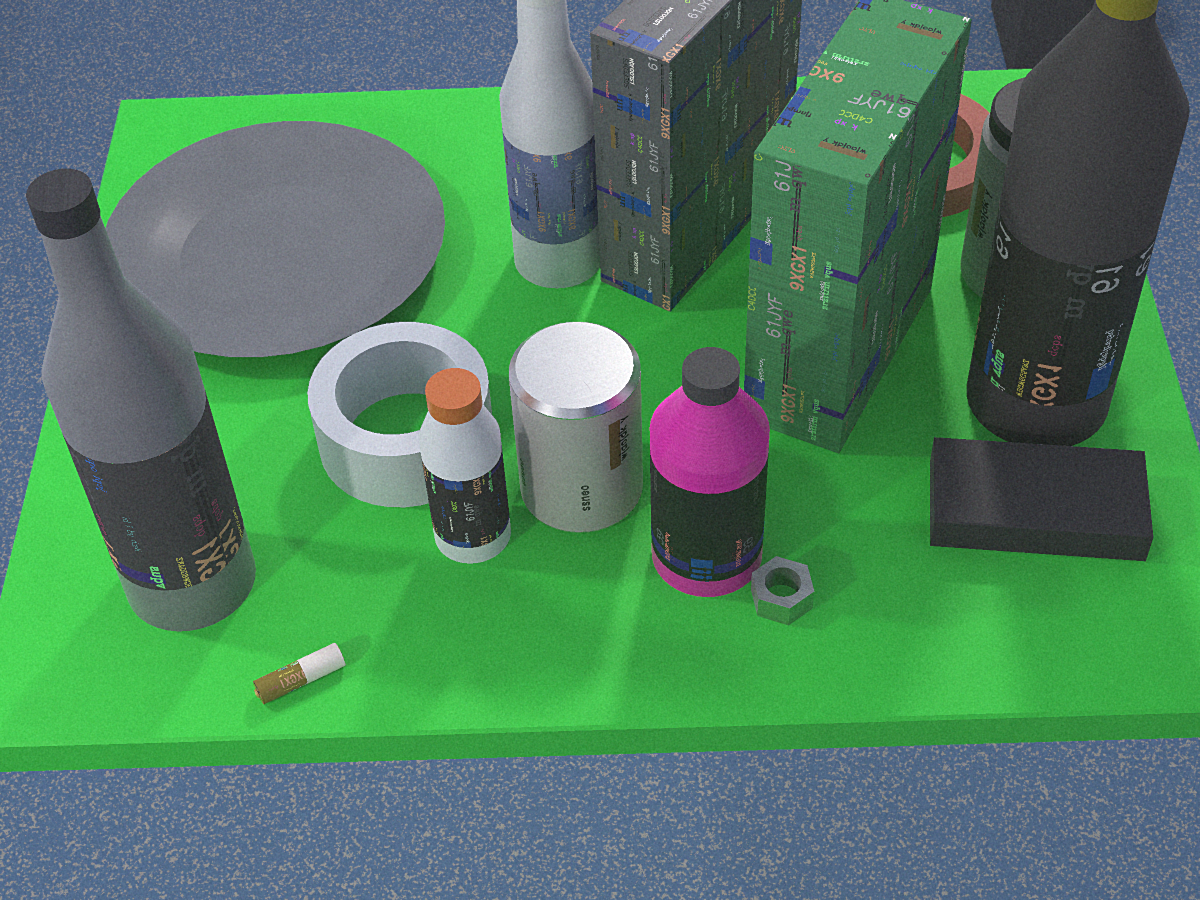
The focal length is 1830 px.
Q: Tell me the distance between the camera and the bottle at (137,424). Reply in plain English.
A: 913mm or so.
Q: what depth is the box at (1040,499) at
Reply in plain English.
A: The depth is 1058mm.
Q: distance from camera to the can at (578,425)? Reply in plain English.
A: The can at (578,425) sits about 1005mm away.
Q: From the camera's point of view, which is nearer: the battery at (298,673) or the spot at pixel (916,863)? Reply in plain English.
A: Should be the battery at (298,673).
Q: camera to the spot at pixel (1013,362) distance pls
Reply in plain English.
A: Maybe 1070mm.
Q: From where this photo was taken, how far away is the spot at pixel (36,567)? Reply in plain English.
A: Estimated at 1079mm.
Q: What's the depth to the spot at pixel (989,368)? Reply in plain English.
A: About 1092mm from the camera.
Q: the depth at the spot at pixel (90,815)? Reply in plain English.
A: 1932mm from the camera.
